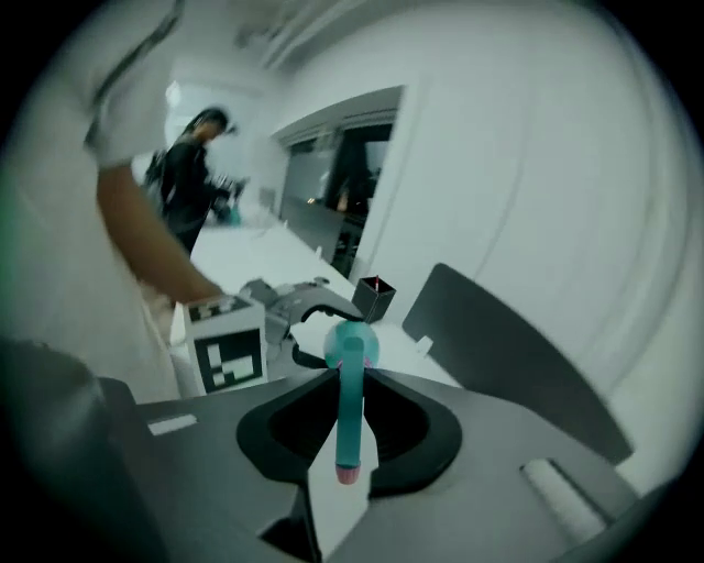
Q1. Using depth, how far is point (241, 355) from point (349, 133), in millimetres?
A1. About 1529 mm.

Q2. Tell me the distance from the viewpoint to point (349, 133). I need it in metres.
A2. Point (349, 133) sits about 1.038 m away.

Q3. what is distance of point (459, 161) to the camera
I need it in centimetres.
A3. I'd estimate 47.2 cm.

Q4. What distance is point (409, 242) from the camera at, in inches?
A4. Around 27.2 in.

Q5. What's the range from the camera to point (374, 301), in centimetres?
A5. 45.1 cm or so.

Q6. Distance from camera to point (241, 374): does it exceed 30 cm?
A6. no

